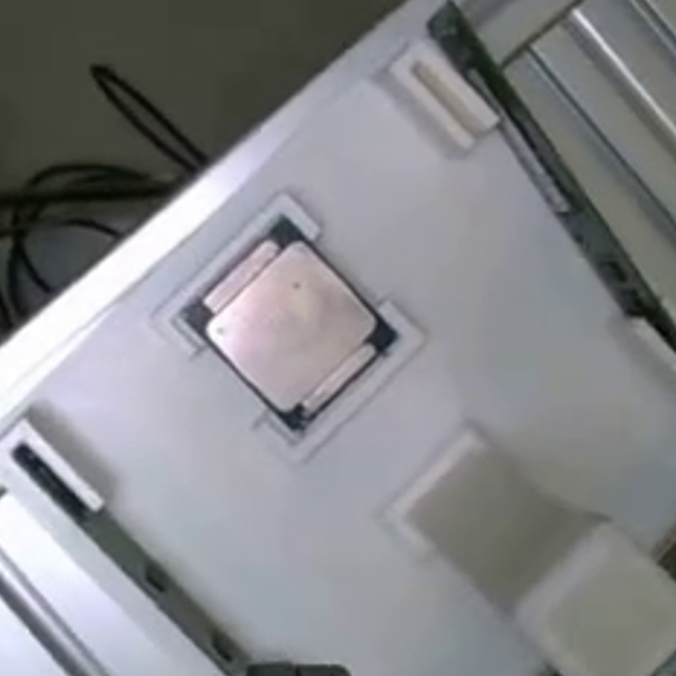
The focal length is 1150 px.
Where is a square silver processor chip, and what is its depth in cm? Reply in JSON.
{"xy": [282, 317], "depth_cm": 35.2}
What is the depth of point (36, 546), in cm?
36.9
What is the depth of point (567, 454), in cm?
36.8
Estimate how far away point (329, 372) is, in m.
0.35
